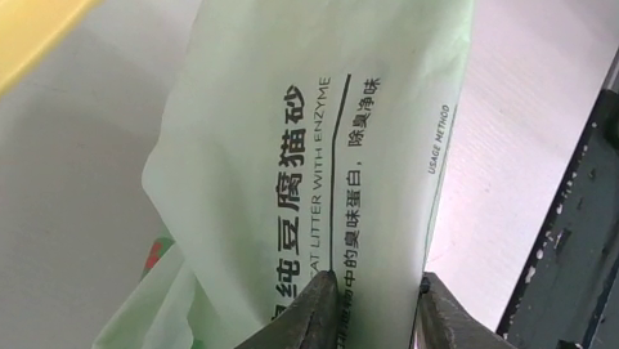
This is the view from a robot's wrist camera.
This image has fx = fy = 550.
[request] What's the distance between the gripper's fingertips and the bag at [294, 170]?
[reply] 3.8 centimetres.
